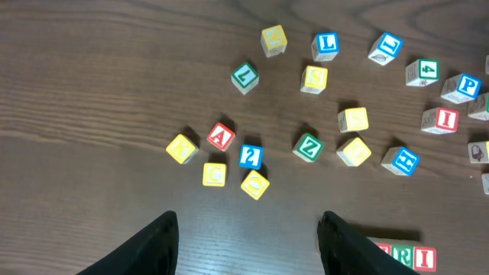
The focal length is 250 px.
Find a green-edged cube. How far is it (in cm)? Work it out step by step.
Pixel: (308, 148)
Endpoints: (298, 140), (319, 154)
Apparent size = √((319 − 298)² + (154 − 140)²) = 25 px
Physical size ≈ 3.4 cm
Distance = focal length × physical size / apparent size = 250 × 3.4 / 25 = 34.0 cm
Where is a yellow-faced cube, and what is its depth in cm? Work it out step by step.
Pixel: (255, 183)
Endpoints: (246, 177), (263, 192)
Apparent size = √((263 − 246)² + (192 − 177)²) = 23 px
Physical size ≈ 3.1 cm
Distance = focal length × physical size / apparent size = 250 × 3.1 / 23 = 33.7 cm
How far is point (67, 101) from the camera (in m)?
0.378
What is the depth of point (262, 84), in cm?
38.2
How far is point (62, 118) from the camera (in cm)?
37.5
